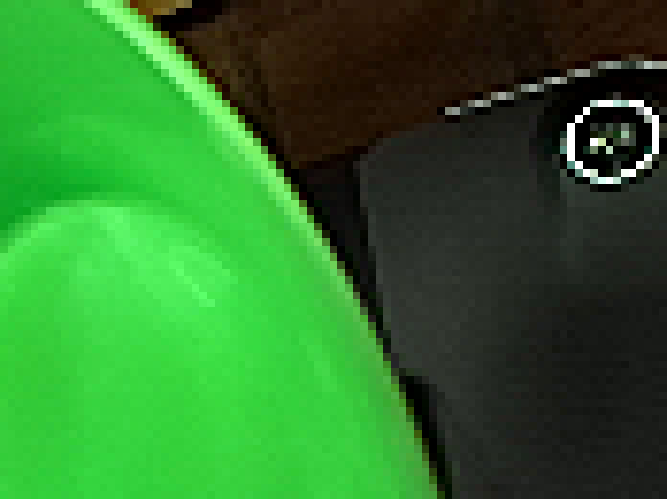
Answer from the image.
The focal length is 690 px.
### Let me know whether the surface at (525, 103) is farther from the camera than 100 centimeters.
(a) Yes
(b) No
b

### What is the true 3D distance from the surface at (486, 333) to the surface at (663, 134)?
(a) 7.7 centimeters
(b) 16.2 centimeters
b

### Find the distance between the surface at (80, 57) and the camera.
(a) 11.7 centimeters
(b) 18.2 centimeters
a

### Which one is more in the foreground, the surface at (663, 134) or the surface at (279, 226)?
(a) the surface at (279, 226)
(b) the surface at (663, 134)
a

### How far back from the lens is the surface at (517, 272)?
(a) 26.3 centimeters
(b) 48.0 centimeters
b

